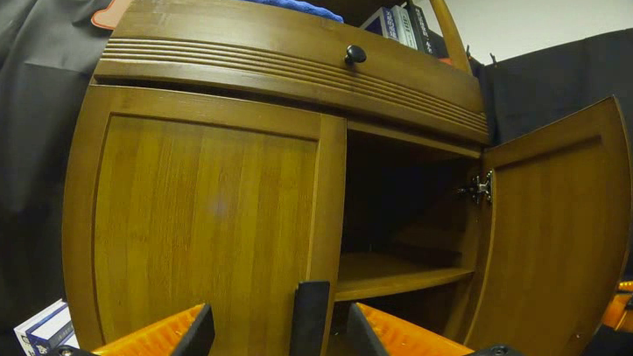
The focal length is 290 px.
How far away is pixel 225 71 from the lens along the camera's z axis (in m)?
0.235

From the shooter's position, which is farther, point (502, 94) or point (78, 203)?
point (502, 94)

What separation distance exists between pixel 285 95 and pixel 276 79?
0.071 feet

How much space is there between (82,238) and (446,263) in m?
0.505

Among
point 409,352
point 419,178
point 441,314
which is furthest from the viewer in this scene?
point 419,178

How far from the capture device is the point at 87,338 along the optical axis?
151 mm

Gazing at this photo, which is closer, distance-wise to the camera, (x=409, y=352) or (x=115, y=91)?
(x=409, y=352)

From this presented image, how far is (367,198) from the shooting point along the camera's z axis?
65.0 cm

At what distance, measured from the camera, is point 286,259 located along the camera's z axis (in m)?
0.242

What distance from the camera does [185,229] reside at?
21.0 centimetres

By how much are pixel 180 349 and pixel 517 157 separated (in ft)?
1.437

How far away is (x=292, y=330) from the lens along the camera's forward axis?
0.218m

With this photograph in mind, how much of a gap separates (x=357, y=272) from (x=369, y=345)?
29.6 cm

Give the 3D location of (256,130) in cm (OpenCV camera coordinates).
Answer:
(-5.3, -4.8, 24.3)

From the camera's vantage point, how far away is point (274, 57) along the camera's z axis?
25.9 cm

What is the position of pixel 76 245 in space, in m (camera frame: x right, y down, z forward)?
(-0.196, 0.065, 0.162)

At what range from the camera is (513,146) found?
33.3 cm

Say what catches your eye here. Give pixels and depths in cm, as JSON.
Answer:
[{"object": "inner shelf", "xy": [394, 272], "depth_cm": 39.3}, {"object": "wooden shoe cabinet", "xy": [284, 48], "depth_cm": 26.6}, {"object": "blue cloth", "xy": [270, 1], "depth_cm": 29.5}, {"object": "dark knob", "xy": [354, 55], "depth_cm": 27.9}]
